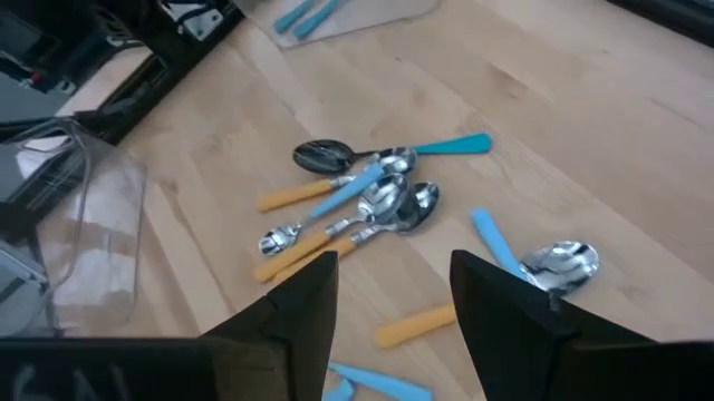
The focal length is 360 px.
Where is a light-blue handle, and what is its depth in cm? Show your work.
Pixel: (373, 173)
Edges: (315, 218), (380, 167)
Size in pixels = √((380 − 315)² + (218 − 167)²) = 83 px
Actual size ≈ 8.7 cm
Distance from the camera = focal length × actual size ÷ size in pixels = 360 × 8.7 ÷ 83 = 37.7 cm
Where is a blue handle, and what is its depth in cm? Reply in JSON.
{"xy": [474, 144], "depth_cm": 34.6}
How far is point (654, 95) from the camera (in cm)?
30.5
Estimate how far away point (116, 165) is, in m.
0.526
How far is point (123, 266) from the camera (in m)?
0.463
